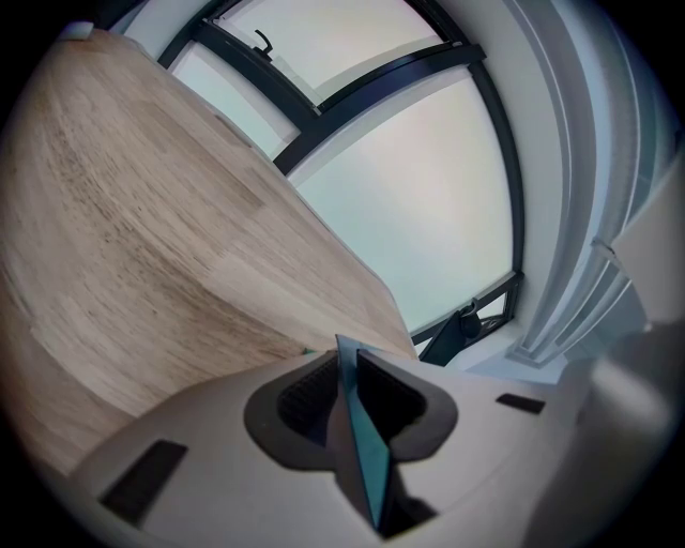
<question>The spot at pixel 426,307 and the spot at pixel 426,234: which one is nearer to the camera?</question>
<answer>The spot at pixel 426,234</answer>
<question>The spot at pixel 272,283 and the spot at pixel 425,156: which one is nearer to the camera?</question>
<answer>The spot at pixel 272,283</answer>
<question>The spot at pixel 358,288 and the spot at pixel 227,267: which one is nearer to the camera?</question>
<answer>The spot at pixel 227,267</answer>
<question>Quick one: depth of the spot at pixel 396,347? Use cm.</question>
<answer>About 31.3 centimetres</answer>
